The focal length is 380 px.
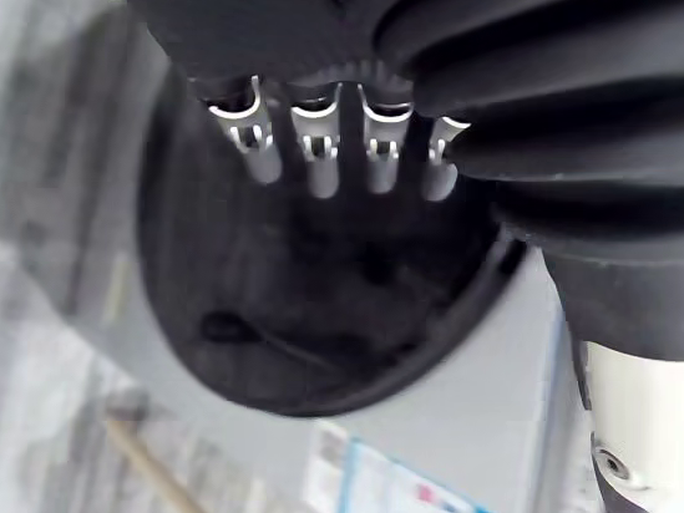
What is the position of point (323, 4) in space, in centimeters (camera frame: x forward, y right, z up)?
(6.2, -0.3, 4.2)

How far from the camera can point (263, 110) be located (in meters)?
0.13

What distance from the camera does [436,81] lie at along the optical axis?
58 millimetres

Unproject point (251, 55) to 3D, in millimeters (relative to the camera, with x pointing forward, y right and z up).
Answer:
(81, -19, 43)

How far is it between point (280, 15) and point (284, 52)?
0.01 metres

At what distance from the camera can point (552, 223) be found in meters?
0.06

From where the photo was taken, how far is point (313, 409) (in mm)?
227

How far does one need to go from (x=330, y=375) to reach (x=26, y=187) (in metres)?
0.58

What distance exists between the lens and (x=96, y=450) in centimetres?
69.0

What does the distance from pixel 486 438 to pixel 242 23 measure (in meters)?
0.18

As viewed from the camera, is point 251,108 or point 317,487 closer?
point 251,108

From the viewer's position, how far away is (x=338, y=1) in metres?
0.06

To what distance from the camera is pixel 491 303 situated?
0.568ft

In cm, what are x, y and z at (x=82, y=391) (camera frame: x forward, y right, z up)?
(65.7, -43.6, -22.8)

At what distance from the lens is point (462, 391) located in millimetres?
178

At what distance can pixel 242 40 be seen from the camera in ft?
0.25

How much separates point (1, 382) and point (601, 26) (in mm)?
776

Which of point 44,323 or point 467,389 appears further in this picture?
point 44,323

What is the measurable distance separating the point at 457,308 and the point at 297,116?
0.373ft

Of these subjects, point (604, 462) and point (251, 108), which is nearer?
point (604, 462)

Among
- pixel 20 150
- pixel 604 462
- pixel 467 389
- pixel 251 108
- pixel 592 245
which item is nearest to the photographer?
pixel 592 245

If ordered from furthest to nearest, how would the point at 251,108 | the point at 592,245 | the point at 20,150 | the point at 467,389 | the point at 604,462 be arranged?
the point at 20,150, the point at 467,389, the point at 251,108, the point at 604,462, the point at 592,245
